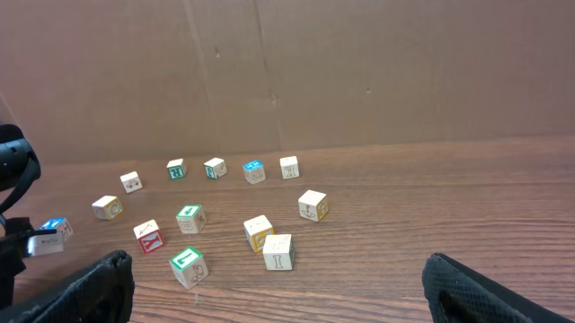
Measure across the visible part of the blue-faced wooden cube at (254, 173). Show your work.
Real span ≈ 3.9 cm
Edges: (251, 161), (257, 182)
Span in pixels = sqrt((257 - 251)^2 + (182 - 161)^2) = 22 px
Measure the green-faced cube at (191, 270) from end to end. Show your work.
Real span ≈ 3.9 cm
Edges: (179, 253), (199, 280)
Span in pixels = sqrt((199 - 179)^2 + (280 - 253)^2) = 34 px
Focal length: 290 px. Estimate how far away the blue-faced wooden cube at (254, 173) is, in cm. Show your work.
Depth = focal length * real span / span in pixels = 290 * 3.9 / 22 = 51.4 cm
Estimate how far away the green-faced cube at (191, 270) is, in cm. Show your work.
Depth = focal length * real span / span in pixels = 290 * 3.9 / 34 = 33.3 cm
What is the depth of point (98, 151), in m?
0.783
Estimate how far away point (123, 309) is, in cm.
8.7
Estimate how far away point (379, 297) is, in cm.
28.6
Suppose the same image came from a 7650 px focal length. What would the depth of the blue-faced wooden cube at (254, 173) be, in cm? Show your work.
Depth = focal length * real span / span in pixels = 7650 * 3.9 / 22 = 1356.1 cm
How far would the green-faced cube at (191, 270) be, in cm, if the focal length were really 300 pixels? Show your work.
Depth = focal length * real span / span in pixels = 300 * 3.9 / 34 = 34.4 cm
